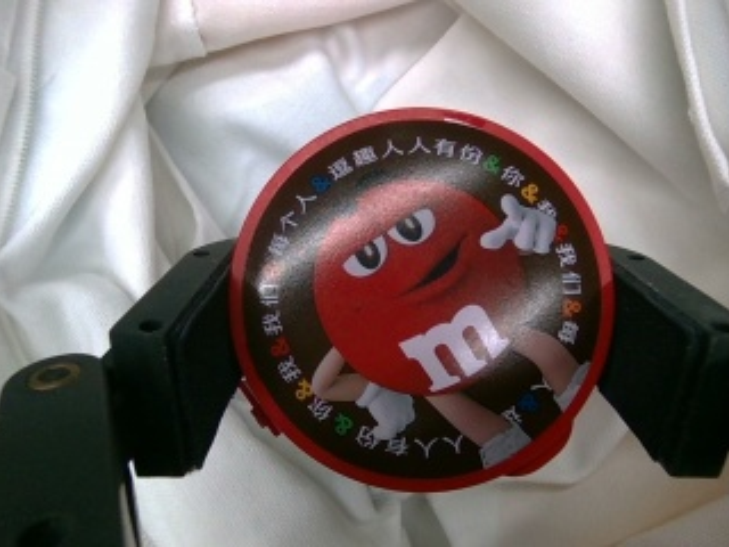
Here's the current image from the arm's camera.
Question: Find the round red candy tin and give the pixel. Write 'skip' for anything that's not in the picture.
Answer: (422, 299)

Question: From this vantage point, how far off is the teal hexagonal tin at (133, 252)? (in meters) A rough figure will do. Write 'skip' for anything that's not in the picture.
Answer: skip

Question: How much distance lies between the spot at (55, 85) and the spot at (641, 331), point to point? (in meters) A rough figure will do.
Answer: 0.17

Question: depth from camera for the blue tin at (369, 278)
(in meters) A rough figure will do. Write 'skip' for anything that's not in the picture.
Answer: skip

